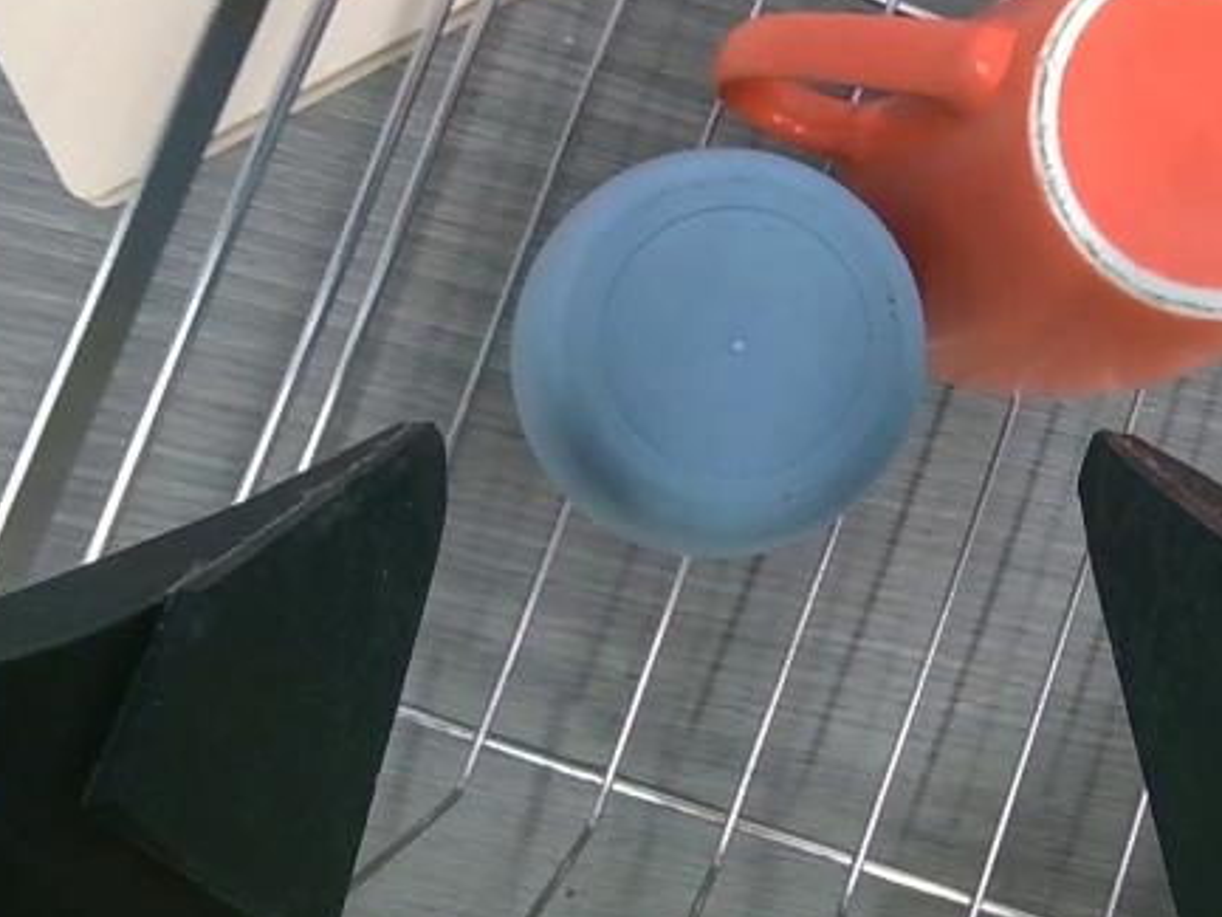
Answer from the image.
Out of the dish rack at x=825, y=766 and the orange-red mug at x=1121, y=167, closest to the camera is the orange-red mug.
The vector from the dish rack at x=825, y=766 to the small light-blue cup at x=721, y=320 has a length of 0.173 meters.
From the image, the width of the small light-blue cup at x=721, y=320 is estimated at 0.056 meters.
